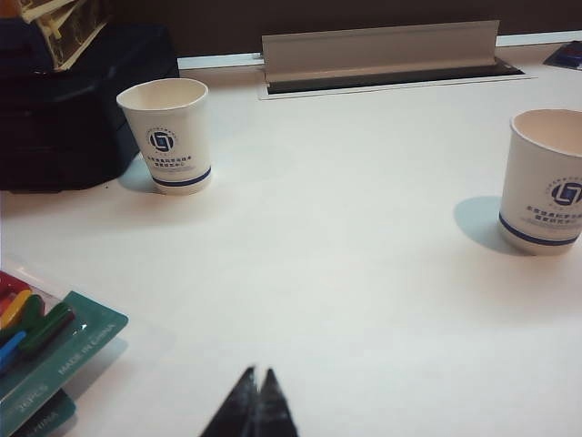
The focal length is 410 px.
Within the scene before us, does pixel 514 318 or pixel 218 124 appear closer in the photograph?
pixel 514 318

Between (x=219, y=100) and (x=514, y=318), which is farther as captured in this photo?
(x=219, y=100)

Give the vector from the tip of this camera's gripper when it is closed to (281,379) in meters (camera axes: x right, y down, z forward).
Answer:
(0.000, 0.050, 0.134)

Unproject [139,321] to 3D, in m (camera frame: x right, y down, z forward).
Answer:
(-0.102, 0.065, 0.265)

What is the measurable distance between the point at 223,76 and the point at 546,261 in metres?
0.52

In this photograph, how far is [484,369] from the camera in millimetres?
229

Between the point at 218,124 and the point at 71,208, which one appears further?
the point at 218,124

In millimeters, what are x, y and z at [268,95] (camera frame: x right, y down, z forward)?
(-42, -173, 574)

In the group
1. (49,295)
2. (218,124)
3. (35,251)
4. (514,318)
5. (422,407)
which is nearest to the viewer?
(422,407)

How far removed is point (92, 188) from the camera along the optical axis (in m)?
0.39

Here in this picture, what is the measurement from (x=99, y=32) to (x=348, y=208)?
39.1cm

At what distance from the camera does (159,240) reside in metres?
0.33

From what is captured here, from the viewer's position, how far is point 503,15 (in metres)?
0.67

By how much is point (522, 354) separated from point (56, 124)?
0.39 meters

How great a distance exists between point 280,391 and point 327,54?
53.8cm

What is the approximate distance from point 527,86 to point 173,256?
522mm

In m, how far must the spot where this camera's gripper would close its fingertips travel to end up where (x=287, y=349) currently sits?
0.15

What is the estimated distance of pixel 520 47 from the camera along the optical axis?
70.1cm

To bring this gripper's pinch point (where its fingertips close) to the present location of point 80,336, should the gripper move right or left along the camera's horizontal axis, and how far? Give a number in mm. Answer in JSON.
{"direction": "left", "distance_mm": 108}

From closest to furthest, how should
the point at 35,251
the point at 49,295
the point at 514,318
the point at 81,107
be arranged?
the point at 49,295 < the point at 514,318 < the point at 35,251 < the point at 81,107

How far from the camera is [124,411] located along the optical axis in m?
0.22

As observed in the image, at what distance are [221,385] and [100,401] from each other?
64 millimetres

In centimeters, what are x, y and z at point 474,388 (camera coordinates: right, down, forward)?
(9.3, 9.0, 22.0)

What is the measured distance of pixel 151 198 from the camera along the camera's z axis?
378mm

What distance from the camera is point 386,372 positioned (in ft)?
0.75

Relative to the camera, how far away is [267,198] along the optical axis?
1.218ft

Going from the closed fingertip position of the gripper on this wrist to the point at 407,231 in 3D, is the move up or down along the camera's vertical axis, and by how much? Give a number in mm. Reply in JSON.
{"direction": "up", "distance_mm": 28}
